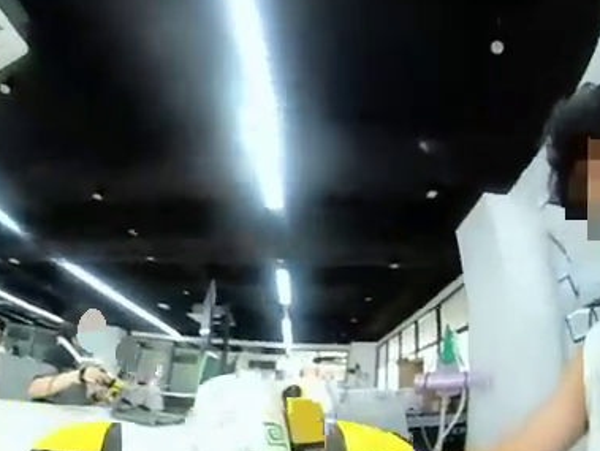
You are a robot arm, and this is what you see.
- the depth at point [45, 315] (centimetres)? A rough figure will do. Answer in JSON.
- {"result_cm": 445}
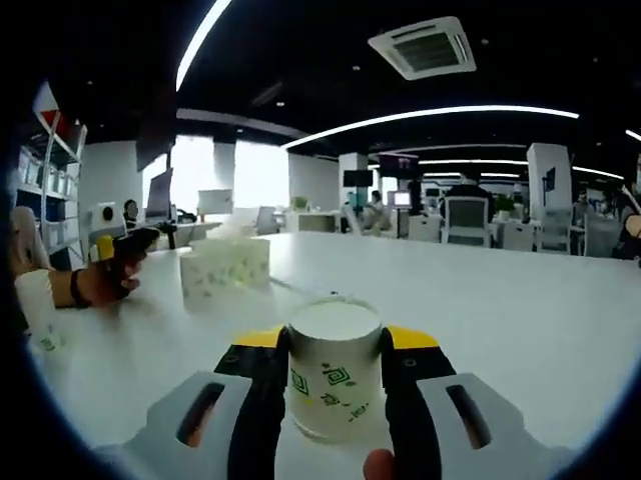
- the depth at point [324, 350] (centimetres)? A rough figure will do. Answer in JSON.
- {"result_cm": 9}
